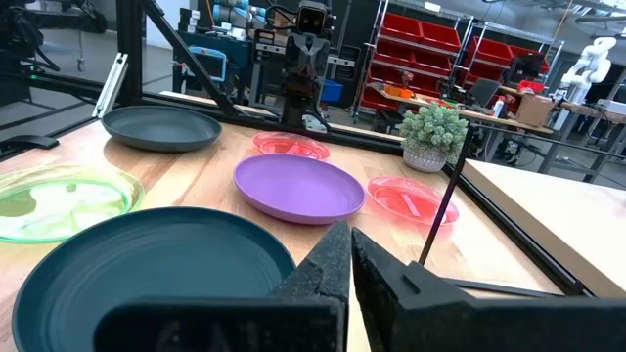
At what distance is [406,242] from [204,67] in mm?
2513

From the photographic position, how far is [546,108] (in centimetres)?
291.9

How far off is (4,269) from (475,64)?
473.4 cm

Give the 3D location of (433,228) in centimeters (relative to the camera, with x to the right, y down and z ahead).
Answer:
(12.6, 5.3, 33.6)

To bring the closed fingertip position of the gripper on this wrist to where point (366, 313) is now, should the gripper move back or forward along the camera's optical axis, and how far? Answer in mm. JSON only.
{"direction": "back", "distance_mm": 27}

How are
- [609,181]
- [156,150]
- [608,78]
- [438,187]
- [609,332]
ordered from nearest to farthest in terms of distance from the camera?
[609,332], [156,150], [438,187], [608,78], [609,181]

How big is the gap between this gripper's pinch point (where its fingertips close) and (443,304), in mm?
66

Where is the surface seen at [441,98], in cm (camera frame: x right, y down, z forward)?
(137.7, -87.1, 344.3)

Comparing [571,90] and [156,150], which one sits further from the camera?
[571,90]

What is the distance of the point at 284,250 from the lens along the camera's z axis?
306mm

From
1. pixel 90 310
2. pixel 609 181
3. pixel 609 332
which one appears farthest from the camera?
pixel 609 181

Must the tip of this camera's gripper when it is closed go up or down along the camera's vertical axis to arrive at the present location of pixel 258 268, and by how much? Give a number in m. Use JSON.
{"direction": "down", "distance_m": 0.067}

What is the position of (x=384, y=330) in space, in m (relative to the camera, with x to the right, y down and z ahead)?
(0.015, 0.033, 0.068)

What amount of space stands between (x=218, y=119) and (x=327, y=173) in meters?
0.323

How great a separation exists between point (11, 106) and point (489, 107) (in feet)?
14.514

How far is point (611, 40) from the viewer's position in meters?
2.554

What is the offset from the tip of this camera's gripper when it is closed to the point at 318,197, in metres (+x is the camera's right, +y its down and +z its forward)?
(-0.006, 0.009, 0.363)

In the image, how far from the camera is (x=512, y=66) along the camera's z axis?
3737 millimetres

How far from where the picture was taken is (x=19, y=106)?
267.2cm

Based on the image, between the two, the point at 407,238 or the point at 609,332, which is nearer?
the point at 609,332

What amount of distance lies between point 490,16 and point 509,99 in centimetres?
153.2

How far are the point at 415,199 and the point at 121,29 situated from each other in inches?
25.81

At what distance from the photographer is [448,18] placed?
403.6 centimetres

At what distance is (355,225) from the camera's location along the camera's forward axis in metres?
0.436

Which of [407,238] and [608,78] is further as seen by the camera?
[608,78]

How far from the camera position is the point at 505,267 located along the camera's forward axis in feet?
1.367

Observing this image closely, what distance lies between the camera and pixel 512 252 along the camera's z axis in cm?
45.5
